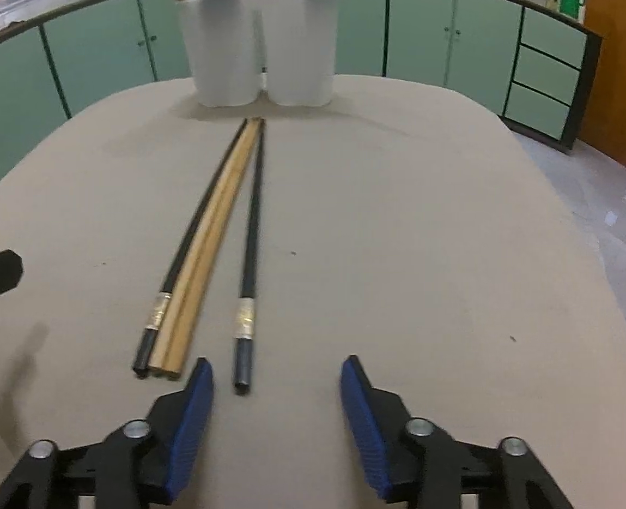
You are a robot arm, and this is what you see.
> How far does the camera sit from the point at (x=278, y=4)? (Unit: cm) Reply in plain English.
From the lens, the point at (x=278, y=4) is about 23.0 centimeters away.
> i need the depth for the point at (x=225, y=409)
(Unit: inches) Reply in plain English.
The point at (x=225, y=409) sits 4.4 inches from the camera.
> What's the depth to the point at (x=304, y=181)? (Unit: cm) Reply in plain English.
Along the camera's viewing axis, the point at (x=304, y=181) is 21.6 centimeters out.
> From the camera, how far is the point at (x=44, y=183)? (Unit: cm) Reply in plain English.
In camera coordinates, the point at (x=44, y=183) has a depth of 23.8 centimeters.
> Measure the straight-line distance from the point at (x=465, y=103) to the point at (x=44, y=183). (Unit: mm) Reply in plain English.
The vector from the point at (x=465, y=103) to the point at (x=44, y=183) has a length of 473 millimeters.
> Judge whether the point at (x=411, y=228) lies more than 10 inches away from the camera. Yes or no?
no
